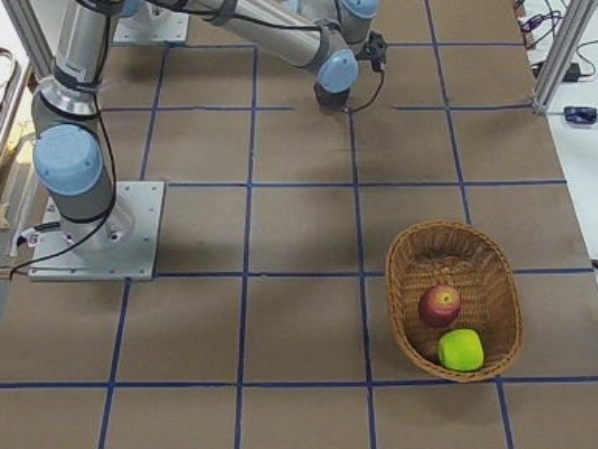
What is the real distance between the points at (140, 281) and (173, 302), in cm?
8.7
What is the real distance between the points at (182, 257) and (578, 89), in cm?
117.2
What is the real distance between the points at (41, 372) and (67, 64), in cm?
56.1
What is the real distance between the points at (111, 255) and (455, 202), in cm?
75.2
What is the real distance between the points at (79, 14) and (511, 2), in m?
1.29
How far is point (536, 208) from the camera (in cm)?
126.1
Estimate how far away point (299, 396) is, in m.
1.05
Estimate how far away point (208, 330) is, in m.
1.12
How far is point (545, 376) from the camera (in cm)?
106.3
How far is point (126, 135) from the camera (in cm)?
138.3
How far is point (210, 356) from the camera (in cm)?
109.1
